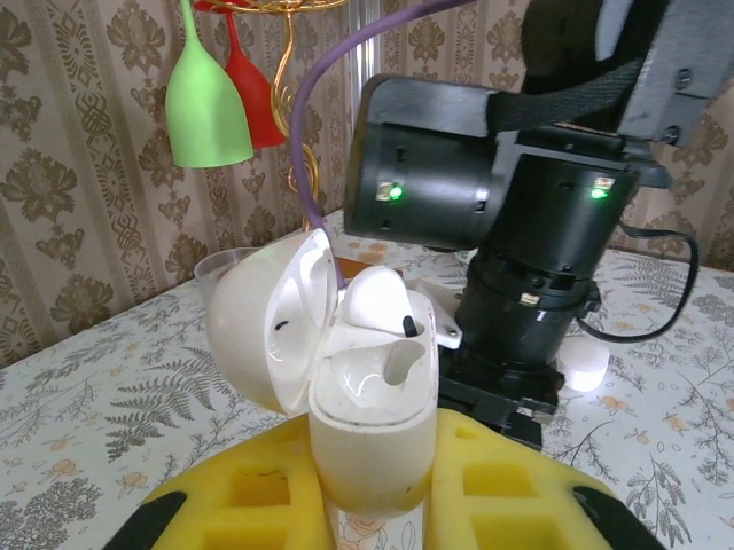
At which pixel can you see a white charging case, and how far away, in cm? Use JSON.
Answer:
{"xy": [373, 401], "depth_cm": 6.7}

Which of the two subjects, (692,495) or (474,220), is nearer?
(474,220)

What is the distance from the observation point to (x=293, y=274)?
0.246 feet

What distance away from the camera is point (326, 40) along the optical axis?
0.751 meters

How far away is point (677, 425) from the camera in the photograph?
358 mm

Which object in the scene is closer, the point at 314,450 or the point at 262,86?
the point at 314,450

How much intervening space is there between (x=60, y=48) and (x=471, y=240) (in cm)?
47.5

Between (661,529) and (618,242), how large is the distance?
0.533m

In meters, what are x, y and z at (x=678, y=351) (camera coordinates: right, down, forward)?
(0.310, 0.076, 0.445)

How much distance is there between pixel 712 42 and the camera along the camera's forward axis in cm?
14.5

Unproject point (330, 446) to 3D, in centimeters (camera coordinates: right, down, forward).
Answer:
(-0.6, 2.4, 6.4)

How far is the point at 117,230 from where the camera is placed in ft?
1.716

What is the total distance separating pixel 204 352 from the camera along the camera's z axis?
45.7 centimetres

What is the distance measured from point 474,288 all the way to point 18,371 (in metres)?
0.456

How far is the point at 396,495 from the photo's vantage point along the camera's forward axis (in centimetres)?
6.6

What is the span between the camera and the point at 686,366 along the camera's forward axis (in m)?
0.425

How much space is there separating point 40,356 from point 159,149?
0.268m

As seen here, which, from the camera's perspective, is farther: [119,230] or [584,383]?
[119,230]
